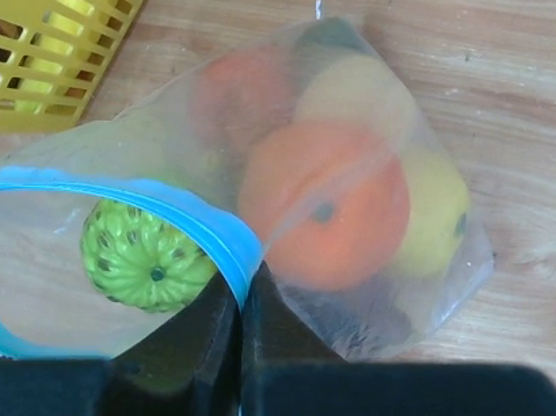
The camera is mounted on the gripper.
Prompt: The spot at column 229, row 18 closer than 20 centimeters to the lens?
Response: nope

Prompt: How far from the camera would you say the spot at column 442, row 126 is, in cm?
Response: about 36.6 centimeters

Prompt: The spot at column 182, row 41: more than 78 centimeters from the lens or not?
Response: nope

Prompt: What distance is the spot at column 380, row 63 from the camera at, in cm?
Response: about 36.7 centimeters

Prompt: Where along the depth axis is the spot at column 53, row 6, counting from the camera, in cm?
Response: about 30.2 centimeters

